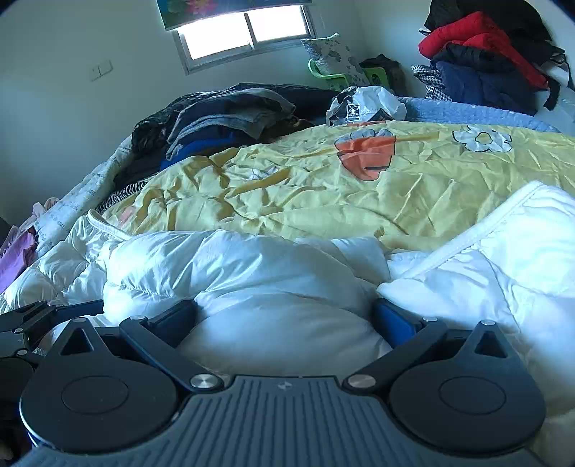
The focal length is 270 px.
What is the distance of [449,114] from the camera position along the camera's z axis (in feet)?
1.41

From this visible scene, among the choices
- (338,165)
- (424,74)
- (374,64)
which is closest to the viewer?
(338,165)

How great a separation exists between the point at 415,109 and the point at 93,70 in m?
1.95

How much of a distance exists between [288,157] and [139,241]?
283mm

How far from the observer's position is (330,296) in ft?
0.37

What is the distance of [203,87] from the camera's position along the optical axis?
5.316 feet

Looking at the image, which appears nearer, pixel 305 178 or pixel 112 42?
pixel 305 178

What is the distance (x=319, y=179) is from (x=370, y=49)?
254.6cm

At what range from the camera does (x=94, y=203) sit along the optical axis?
2.082 ft

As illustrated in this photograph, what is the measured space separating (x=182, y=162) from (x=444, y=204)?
400 mm

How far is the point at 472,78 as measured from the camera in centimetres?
78.9

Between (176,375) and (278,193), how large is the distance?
0.26 meters

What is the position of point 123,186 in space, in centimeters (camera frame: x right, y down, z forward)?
(-48.6, -16.1, 69.1)

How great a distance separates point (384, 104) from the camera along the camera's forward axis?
49.5 centimetres

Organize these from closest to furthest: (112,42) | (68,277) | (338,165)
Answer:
1. (68,277)
2. (338,165)
3. (112,42)

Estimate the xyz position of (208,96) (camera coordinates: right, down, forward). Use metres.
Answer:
(-0.241, -0.463, 0.747)

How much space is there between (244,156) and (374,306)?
1.240 feet

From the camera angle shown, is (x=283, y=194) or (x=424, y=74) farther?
(x=424, y=74)

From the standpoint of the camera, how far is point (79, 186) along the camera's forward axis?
840 millimetres

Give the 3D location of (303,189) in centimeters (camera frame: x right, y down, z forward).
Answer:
(2.2, -5.5, 28.8)

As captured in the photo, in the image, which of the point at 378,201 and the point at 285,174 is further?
the point at 285,174

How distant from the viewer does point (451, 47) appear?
0.83m

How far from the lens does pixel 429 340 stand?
7.3cm
